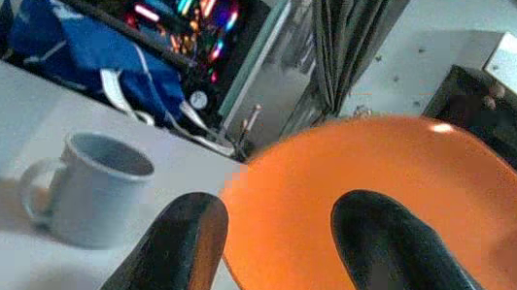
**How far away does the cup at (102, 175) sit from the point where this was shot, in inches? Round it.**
Looks like 13in.

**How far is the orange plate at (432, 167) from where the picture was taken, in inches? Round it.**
It's about 12in away.

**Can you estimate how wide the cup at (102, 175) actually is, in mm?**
Probably around 92mm.

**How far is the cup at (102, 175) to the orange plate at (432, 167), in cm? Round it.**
Around 27cm, point to point.

